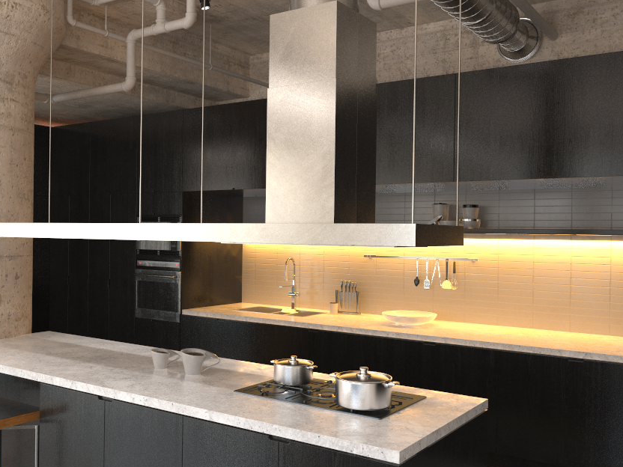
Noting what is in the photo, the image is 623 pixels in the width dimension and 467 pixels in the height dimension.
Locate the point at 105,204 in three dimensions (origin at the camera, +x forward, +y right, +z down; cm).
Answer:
(744, -233, -33)

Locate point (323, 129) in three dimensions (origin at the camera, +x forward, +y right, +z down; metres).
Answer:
(2.98, 0.05, -0.47)

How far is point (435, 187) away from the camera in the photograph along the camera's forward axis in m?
5.84

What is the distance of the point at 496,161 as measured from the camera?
5048 millimetres

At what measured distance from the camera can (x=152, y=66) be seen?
6366 mm

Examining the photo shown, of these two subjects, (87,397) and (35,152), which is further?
(35,152)

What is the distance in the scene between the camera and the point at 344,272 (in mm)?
6918

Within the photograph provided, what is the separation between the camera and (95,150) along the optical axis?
24.8 feet

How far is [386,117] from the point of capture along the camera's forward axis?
5.55 meters

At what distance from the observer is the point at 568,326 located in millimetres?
5725

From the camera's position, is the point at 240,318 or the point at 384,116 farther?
the point at 240,318

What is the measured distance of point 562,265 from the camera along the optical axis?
18.9ft

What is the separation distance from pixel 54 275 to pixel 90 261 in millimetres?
694

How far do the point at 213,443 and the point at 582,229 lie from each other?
11.9 feet

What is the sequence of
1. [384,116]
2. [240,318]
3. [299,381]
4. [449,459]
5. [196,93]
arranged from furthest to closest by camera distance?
[196,93] > [240,318] > [384,116] > [299,381] > [449,459]

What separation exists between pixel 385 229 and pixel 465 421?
100 cm

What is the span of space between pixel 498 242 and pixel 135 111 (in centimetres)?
437

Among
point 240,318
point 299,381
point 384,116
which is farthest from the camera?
point 240,318

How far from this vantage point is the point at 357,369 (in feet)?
18.6

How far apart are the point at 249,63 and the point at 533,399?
15.7 feet

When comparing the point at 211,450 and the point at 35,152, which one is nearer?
the point at 211,450

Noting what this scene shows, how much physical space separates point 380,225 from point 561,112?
2679 mm

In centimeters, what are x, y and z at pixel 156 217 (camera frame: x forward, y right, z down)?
(701, -165, -17)
